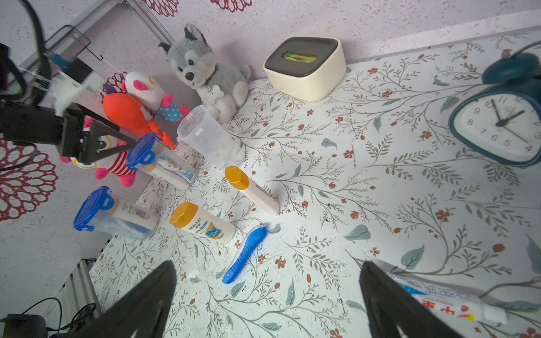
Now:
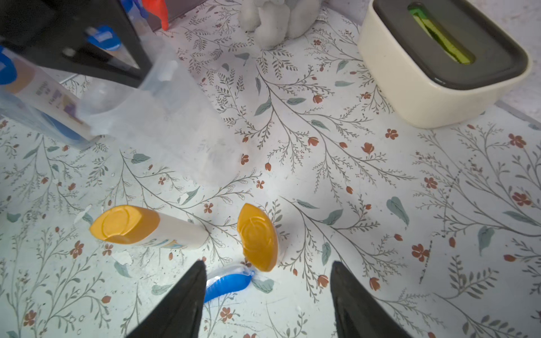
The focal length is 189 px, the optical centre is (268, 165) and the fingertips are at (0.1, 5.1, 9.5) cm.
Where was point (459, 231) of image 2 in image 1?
[363, 130]
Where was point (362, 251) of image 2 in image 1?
[319, 175]
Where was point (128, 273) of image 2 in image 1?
[199, 278]
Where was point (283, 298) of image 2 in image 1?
[288, 228]
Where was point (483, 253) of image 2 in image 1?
[380, 131]
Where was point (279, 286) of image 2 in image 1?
[283, 224]
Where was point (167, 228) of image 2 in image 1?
[203, 212]
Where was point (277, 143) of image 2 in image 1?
[253, 158]
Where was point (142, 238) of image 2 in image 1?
[191, 219]
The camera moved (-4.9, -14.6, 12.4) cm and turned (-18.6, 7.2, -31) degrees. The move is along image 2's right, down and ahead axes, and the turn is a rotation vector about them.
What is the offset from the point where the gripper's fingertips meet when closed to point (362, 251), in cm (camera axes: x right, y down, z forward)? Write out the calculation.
Match in image 1: (319, 175)
Lens distortion: small
With the camera's turn undone = (319, 175) rotated by (18.6, -7.2, 31) degrees = (300, 135)
Disparity in y = 135 - 251 = -116 px
Pixels from centre = 135 - 165 = -30 px
Depth = (focal length * move down - pixels from centre * move ahead) / disparity = (189 * (-14.6) - (-30) * 12.4) / (-116) = (-2759.4 - (-372)) / (-116) = -2387.4 / (-116) = 20.6 cm
Right of the camera: about 10.3 cm
Down from the camera: about 8.8 cm
From the fingertips = (right, down, depth) - fingertips = (10.3, 8.8, 20.6) - (0.1, 5.1, 9.5) = (10.2, 3.7, 11.1) cm
Would closing now pinch that exact spot? no
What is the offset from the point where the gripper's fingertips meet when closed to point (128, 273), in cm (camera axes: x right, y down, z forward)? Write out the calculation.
Match in image 1: (199, 278)
Lens distortion: small
With the camera's turn undone = (199, 278) rotated by (18.6, -7.2, 31) degrees = (147, 160)
Disparity in y = 160 - 273 = -113 px
Pixels from centre = 160 - 165 = -5 px
Depth = (focal length * move down - pixels from centre * move ahead) / disparity = (189 * (-14.6) - (-5) * 12.4) / (-113) = (-2759.4 - (-62)) / (-113) = -2697.4 / (-113) = 23.9 cm
Right of the camera: about -17.7 cm
Down from the camera: about 12.7 cm
From the fingertips = (right, down, depth) - fingertips = (-17.7, 12.7, 23.9) - (0.1, 5.1, 9.5) = (-17.8, 7.6, 14.4) cm
Would closing now pinch that exact spot? no
